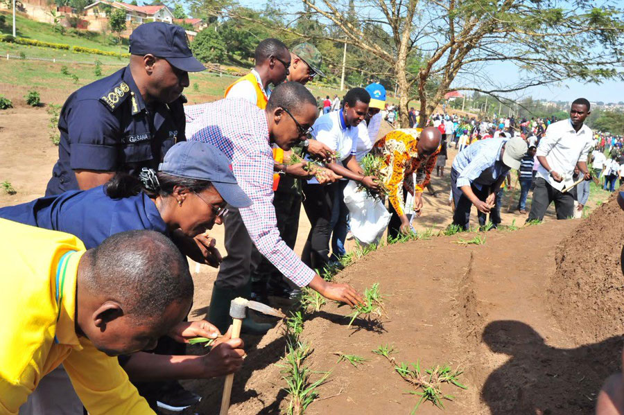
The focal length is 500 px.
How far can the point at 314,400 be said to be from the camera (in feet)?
9.30

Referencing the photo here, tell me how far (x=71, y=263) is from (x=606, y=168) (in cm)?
2006

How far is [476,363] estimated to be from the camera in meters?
2.90

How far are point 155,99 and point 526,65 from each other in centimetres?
596

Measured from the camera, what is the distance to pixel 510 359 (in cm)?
281

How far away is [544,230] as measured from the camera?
4977mm

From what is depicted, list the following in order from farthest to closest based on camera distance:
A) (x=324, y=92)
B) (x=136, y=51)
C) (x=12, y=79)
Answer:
(x=324, y=92), (x=12, y=79), (x=136, y=51)

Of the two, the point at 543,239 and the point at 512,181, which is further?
the point at 512,181

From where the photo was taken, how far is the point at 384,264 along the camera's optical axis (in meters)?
4.60

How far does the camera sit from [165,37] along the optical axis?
2912 mm

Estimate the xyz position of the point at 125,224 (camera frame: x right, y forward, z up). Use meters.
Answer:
(-0.76, 2.02, -0.07)

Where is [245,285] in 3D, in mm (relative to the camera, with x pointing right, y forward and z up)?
(-518, 3881, -613)

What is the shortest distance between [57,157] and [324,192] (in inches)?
364

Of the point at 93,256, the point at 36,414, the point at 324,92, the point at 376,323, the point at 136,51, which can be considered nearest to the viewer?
the point at 93,256

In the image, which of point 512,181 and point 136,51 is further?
point 512,181

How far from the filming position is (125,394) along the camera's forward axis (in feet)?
6.74

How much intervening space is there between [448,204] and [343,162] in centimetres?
743

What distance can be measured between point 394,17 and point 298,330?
18.4ft

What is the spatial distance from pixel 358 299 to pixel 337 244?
289 centimetres

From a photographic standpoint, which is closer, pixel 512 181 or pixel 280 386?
pixel 280 386

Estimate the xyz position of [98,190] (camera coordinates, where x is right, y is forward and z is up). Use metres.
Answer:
(-0.94, 2.19, 0.07)

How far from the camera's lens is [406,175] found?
5.68 m

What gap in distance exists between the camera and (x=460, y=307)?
140 inches
